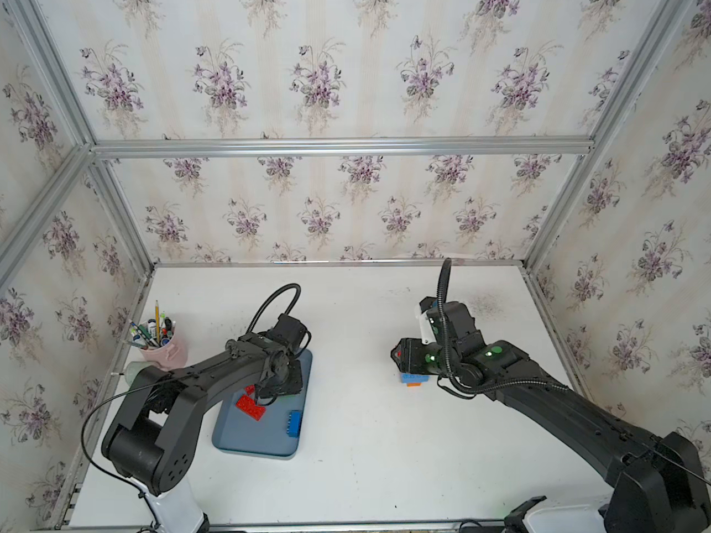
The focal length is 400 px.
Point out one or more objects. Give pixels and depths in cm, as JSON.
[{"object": "pink pen holder cup", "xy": [161, 354], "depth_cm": 92.7}]
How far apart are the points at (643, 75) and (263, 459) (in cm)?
112.9
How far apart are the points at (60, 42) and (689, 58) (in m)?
1.21
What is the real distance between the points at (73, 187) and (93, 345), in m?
0.38
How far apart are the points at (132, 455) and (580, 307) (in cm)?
109.3
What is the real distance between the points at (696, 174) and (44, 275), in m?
1.30
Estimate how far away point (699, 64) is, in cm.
73.9
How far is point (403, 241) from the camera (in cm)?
125.0
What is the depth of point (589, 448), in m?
0.47
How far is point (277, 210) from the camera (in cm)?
113.8
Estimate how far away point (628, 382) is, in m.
0.91
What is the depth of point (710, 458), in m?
0.72
